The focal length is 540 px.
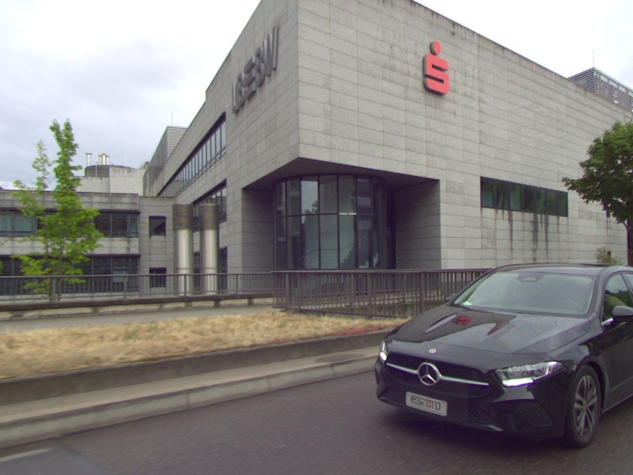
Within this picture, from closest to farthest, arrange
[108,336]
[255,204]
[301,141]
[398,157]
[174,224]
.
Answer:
[108,336], [301,141], [174,224], [398,157], [255,204]

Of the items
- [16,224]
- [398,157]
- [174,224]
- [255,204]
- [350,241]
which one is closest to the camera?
[174,224]

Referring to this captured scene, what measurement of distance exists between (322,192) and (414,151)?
435cm

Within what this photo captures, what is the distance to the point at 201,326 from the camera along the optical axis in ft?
31.1

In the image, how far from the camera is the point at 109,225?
4488 centimetres

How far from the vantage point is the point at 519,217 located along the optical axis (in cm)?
2979

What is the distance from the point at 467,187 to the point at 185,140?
25.7 m

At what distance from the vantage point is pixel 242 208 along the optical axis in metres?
26.7

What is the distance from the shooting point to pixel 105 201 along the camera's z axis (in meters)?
44.8

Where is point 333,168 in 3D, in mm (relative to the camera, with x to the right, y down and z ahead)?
(677, -2701, 22295)

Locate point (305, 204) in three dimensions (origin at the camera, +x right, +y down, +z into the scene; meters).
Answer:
(-0.53, -1.46, 24.75)

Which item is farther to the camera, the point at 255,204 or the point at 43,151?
the point at 255,204

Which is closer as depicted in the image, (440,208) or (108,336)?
(108,336)

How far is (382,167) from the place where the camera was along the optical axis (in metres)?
22.2

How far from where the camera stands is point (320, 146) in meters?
19.8

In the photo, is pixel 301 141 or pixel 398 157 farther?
pixel 398 157

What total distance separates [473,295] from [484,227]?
73.6ft

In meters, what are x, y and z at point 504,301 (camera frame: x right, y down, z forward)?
(2.20, 0.73, 6.43)

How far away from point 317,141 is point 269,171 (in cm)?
353

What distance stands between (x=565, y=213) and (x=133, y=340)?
105ft

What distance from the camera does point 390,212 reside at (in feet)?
96.1

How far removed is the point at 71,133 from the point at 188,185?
22884mm

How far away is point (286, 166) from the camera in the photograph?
21321 mm
